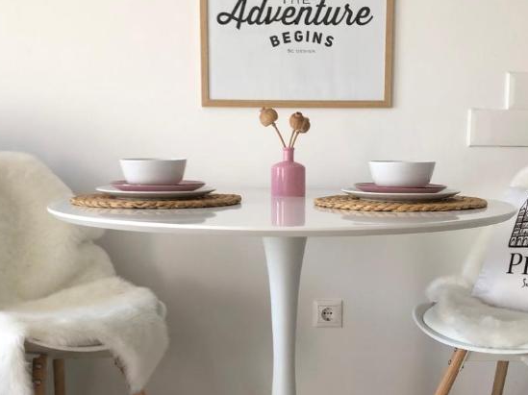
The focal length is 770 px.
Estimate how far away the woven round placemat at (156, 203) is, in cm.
148.5
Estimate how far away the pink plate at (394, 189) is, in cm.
156.1
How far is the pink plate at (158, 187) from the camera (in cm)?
155.8
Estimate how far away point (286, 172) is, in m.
1.774
